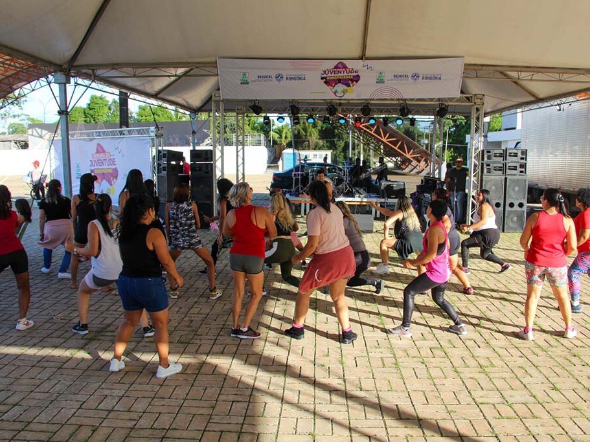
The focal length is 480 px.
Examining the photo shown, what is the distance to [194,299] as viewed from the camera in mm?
6103

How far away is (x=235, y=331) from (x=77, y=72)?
736 cm

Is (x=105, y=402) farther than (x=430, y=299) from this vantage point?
No

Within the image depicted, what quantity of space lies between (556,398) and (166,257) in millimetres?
3143

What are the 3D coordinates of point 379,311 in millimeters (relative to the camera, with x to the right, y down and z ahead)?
(1005, 1083, 5743)

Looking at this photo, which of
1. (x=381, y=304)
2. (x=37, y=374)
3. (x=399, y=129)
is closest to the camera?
(x=37, y=374)

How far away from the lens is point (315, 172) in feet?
56.4

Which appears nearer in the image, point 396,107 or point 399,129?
point 396,107

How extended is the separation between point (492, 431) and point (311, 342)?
6.38 ft

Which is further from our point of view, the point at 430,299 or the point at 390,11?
the point at 390,11

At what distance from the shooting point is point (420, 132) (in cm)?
5635

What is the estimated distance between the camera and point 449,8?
8098 millimetres

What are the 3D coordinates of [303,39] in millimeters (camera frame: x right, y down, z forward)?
(161, -3471, 9165)

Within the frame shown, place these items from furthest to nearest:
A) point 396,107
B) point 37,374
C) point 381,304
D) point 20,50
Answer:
point 396,107 → point 20,50 → point 381,304 → point 37,374

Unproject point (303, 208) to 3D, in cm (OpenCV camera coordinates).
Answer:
(26, -38, 1503)

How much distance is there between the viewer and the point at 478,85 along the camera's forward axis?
1395cm

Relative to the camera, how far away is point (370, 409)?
11.4 feet

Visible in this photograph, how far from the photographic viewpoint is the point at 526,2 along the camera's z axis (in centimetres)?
792

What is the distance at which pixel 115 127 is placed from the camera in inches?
1003

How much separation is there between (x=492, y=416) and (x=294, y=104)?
11.8m

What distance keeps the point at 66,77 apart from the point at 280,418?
27.6ft

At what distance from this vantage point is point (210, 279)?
6.06 metres

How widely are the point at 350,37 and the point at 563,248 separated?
6.00 m
